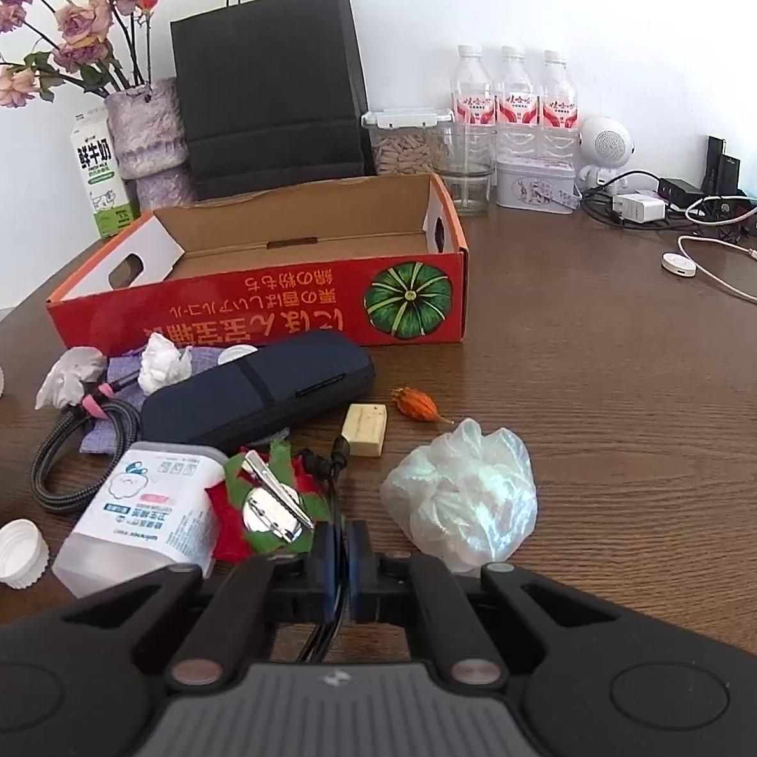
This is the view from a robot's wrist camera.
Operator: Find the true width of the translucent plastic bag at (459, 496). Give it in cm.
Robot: It measures about 6 centimeters.
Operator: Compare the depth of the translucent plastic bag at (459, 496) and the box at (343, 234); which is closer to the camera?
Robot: The translucent plastic bag, it seems.
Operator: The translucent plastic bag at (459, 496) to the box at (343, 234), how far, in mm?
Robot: Approximately 400 millimeters.
